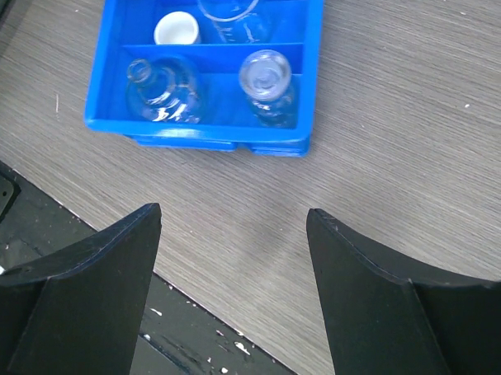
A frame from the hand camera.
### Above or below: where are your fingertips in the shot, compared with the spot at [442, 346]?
The fingertips appear above the spot at [442, 346] in the shot.

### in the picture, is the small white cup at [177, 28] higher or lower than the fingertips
In the picture, the small white cup at [177, 28] appears higher than the fingertips.

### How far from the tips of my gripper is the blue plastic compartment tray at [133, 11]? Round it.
Something like 28 cm.

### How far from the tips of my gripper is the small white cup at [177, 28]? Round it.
Something like 26 cm.

